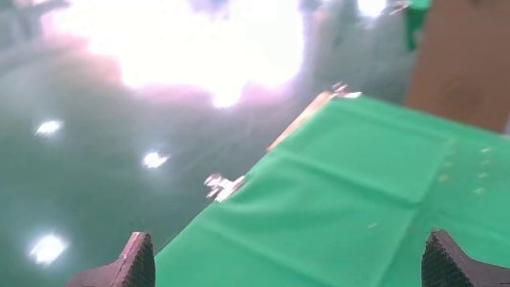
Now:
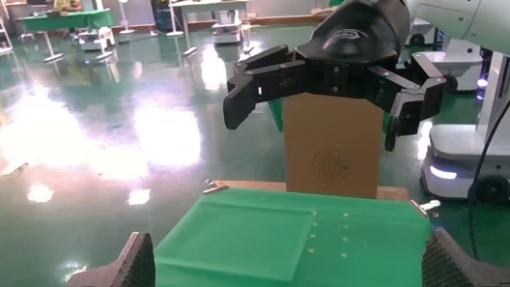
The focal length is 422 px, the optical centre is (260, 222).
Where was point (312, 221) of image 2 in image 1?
[447, 149]
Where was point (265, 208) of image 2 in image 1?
[395, 124]
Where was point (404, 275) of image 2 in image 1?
out of view
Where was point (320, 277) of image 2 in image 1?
[450, 207]
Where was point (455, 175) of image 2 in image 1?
out of view
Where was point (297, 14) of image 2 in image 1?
out of view
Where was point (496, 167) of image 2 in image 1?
out of view
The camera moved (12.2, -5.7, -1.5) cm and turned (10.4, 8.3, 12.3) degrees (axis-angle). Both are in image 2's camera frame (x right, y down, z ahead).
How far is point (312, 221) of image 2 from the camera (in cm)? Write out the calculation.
In image 1: (447, 149)
Lens distortion: small
Corrected for the turn = (447, 149) rotated by (-10.4, -8.3, -12.3) degrees = (365, 198)
Shift in x = 365 - 312 = 53 px
Pixels from centre = 365 - 260 = 105 px
Depth = (focal length * move right - pixels from centre * move ahead) / shift = (422 * 12.2 - 105 * (-1.5)) / 53 = (5148.4 - (-157.5)) / 53 = 5305.9 / 53 = 100.1 cm
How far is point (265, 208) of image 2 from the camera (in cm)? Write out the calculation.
In image 1: (395, 124)
Lens distortion: small
Corrected for the turn = (395, 124) rotated by (-10.4, -8.3, -12.3) degrees = (313, 185)
Shift in x = 313 - 265 = 48 px
Pixels from centre = 313 - 260 = 53 px
Depth = (focal length * move right - pixels from centre * move ahead) / shift = (422 * 12.2 - 53 * (-1.5)) / 48 = (5148.4 - (-79.5)) / 48 = 5227.9 / 48 = 108.9 cm
